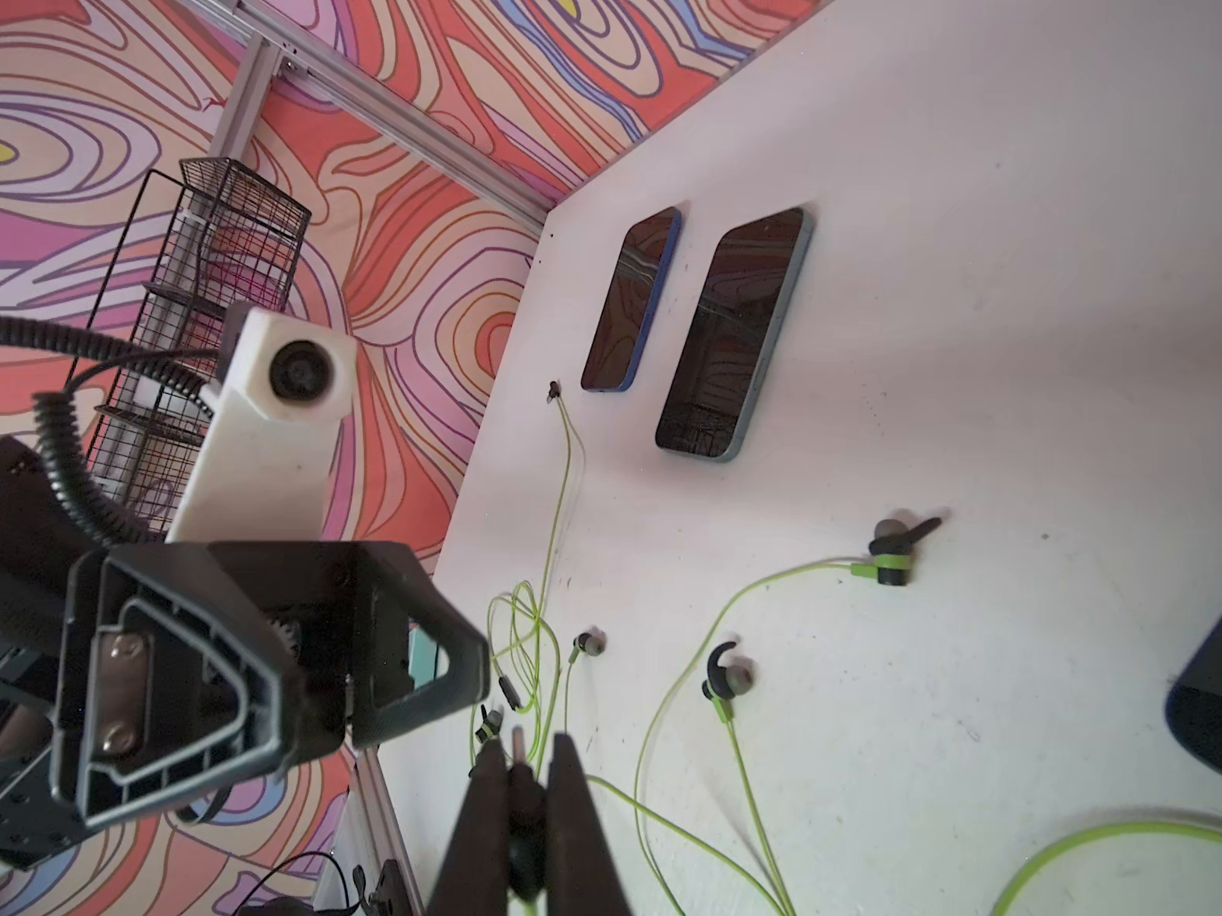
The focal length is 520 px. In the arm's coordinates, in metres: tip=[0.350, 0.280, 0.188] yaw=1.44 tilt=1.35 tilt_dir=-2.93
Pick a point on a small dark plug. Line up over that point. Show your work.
Small dark plug: pixel (524, 802)
Where the gripper would land: (980, 850)
Offset right in the picture ≈ 0.011 m (measured parallel to the ground, though from here the point appears left of the landing spot)
Offset up in the picture ≈ -0.008 m (measured parallel to the ground, though from here the point appears above the landing spot)
Picture right, in the arm's axes = (cos(yaw), sin(yaw)) = (cos(1.44), sin(1.44)) = (0.130, 0.991)
Picture up, in the arm's axes = (-sin(yaw), cos(yaw)) = (-0.991, 0.130)
Move = offset right × picture right + offset up × picture up = 0.011 × (0.130, 0.991) + (-0.008) × (-0.991, 0.130) = (0.009, 0.010) m
New position = tip + move = (0.350, 0.280) + (0.009, 0.010) = (0.359, 0.290) m
Length of the move = √(0.009² + 0.010²) = 0.013 m
Already lined up (within 0.02 m)? 0.013 < 0.02, so yes
